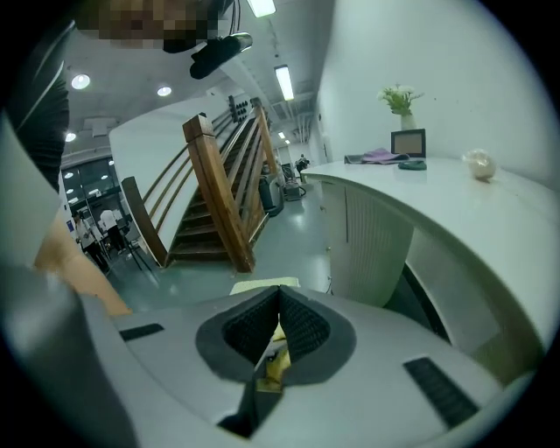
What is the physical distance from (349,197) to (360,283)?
396mm

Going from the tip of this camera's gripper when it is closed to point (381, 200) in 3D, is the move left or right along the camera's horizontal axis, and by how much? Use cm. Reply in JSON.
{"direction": "right", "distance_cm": 11.3}

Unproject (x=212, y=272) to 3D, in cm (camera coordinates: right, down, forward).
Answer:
(-69.6, 52.1, 121.0)

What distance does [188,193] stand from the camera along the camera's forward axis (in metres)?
1.97

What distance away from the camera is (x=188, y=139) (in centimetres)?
70.7

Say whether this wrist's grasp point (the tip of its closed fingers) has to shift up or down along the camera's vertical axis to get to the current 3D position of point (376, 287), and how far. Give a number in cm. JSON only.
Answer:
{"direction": "down", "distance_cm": 24.5}

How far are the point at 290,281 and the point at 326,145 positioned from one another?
303.3 centimetres

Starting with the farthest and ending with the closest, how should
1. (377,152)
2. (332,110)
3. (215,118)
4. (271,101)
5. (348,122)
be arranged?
1. (215,118)
2. (271,101)
3. (332,110)
4. (348,122)
5. (377,152)

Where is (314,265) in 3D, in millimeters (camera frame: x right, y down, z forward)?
(275, 359, 1027)

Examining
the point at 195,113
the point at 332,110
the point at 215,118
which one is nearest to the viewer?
the point at 332,110

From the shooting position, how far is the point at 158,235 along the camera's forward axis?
142.3cm

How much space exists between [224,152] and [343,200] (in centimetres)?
109.4

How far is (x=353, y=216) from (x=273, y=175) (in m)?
2.02

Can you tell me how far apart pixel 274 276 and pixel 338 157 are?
2.10 metres

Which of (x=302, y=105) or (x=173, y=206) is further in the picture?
(x=302, y=105)

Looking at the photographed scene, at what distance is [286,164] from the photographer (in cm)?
365.1

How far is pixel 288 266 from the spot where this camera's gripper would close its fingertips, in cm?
104.3

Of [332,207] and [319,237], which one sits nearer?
[332,207]

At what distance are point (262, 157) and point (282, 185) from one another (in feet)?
2.21

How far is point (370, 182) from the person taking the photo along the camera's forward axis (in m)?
0.15

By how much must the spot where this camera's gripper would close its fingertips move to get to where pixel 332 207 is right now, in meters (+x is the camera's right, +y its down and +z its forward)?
(0.203, -0.104, 0.369)

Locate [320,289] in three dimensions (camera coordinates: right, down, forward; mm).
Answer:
(269, 457, 815)

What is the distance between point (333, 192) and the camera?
0.44 meters

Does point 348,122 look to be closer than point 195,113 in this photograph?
Yes

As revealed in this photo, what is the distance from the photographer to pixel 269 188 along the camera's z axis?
6.763 ft

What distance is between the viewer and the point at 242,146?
1422 millimetres

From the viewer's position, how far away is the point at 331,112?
166.6 centimetres
